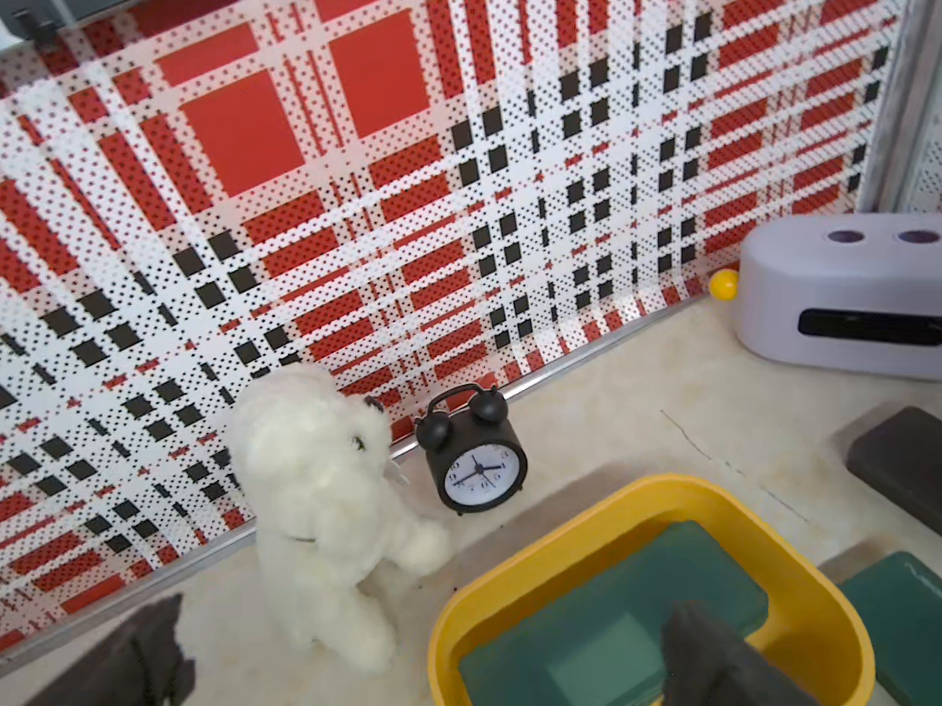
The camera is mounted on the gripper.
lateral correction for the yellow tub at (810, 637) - right
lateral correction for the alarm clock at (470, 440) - right
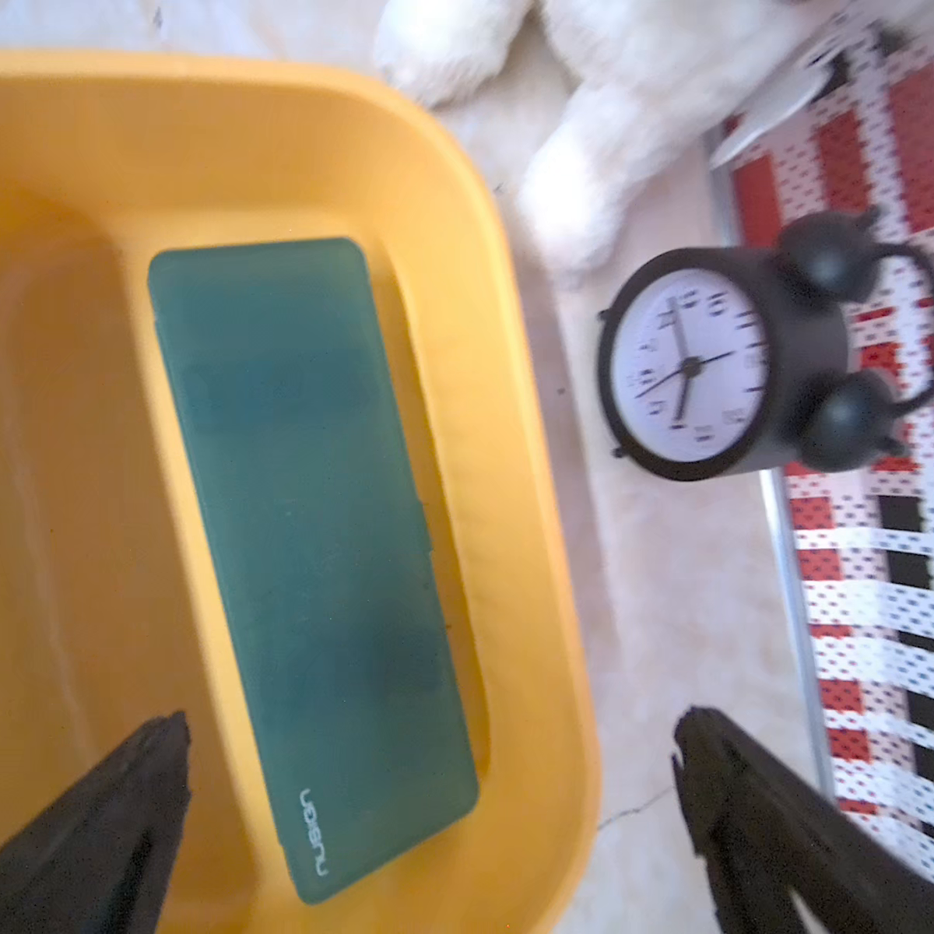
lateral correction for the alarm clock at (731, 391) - right
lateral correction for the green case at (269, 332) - left
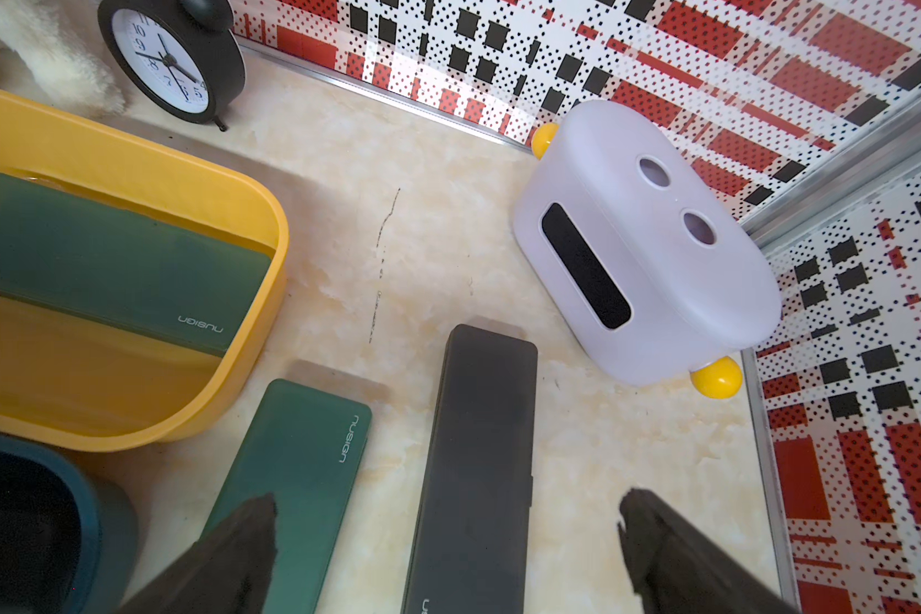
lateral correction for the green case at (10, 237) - left
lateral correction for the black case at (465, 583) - right
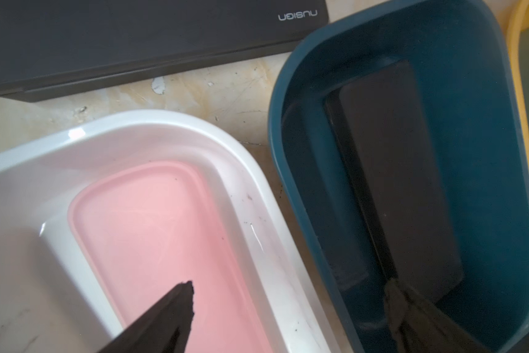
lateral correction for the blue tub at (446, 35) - right
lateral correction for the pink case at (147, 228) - left
